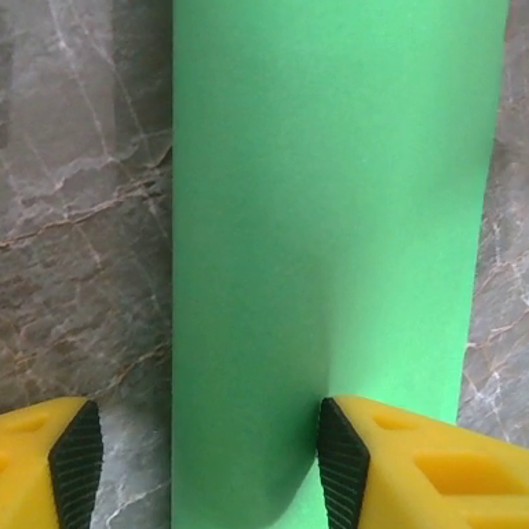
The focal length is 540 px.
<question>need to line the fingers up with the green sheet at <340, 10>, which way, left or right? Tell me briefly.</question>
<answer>Right, judging by the image.</answer>
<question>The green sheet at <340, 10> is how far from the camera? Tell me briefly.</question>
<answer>Looks like 83 mm.</answer>
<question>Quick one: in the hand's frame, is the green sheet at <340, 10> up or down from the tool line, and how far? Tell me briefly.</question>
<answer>Shift 65 mm up to line up.</answer>
